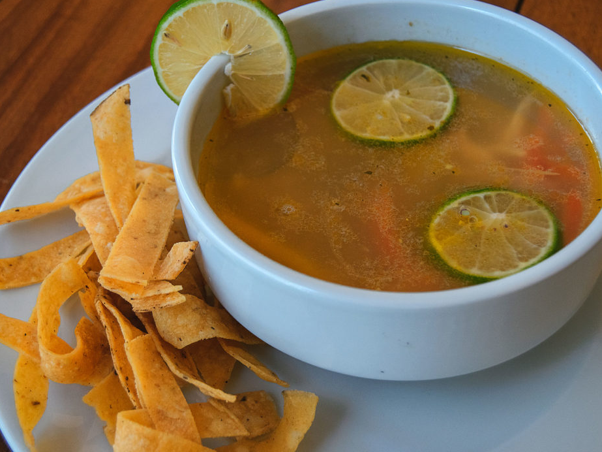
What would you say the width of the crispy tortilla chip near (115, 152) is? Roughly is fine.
13 mm
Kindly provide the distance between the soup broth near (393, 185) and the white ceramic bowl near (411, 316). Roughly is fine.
78 mm
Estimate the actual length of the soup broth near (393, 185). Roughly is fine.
141 mm
